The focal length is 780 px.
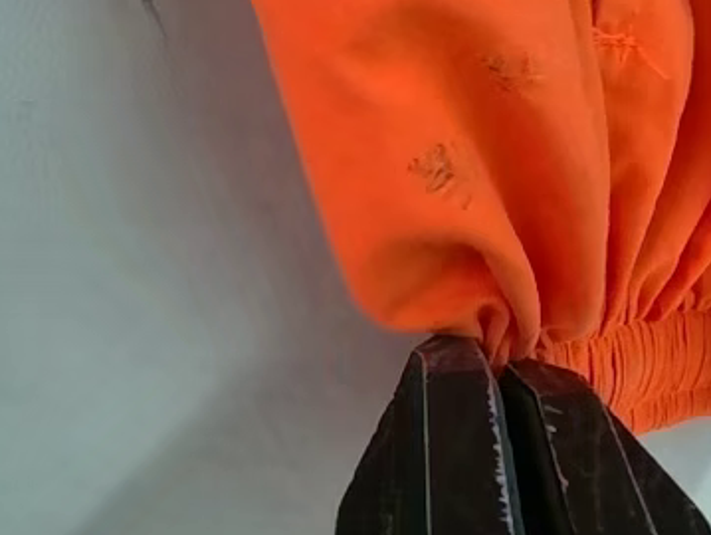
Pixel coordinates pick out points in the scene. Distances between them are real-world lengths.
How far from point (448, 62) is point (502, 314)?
0.093ft

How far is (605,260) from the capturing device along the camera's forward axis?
0.306ft

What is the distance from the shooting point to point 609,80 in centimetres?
9.8

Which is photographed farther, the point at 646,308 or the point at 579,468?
the point at 646,308

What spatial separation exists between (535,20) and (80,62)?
48 millimetres

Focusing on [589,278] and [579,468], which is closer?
[579,468]

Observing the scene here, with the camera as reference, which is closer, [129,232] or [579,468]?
[579,468]

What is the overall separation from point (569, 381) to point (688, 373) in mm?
58

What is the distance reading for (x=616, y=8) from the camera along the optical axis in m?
0.097

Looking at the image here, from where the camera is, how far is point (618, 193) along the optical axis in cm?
10.1

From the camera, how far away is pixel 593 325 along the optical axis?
0.099 m

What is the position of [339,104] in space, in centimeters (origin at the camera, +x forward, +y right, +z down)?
(8.0, -0.1, -1.6)

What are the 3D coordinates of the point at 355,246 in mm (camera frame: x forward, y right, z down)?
(84, 0, -2)

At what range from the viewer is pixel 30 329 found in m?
0.085

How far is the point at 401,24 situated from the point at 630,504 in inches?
1.93

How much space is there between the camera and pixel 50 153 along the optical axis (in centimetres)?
8.5

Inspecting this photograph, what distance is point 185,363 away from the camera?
0.313 ft

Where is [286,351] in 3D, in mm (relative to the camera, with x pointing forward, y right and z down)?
(104, -9, 11)

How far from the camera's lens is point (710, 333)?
0.124 meters

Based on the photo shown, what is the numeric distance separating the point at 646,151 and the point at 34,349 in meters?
0.077
